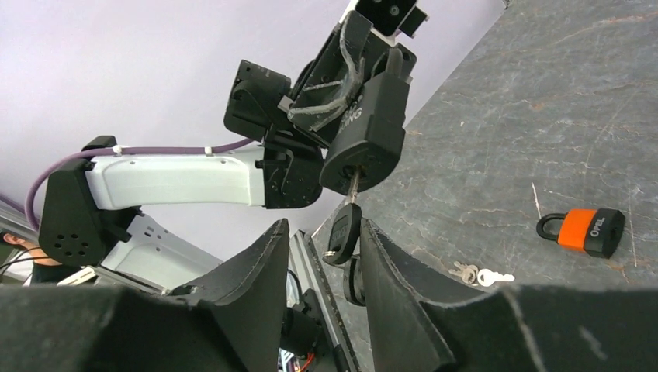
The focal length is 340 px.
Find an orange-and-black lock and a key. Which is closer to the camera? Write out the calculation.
Orange-and-black lock: pixel (590, 232), depth: about 31.2 cm
Key: pixel (487, 277), depth: about 39.1 cm
Compare the depths: 31.2 < 39.1
Closer to the camera: orange-and-black lock
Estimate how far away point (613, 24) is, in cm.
45.5
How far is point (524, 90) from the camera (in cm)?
51.5
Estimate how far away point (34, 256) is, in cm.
61.1
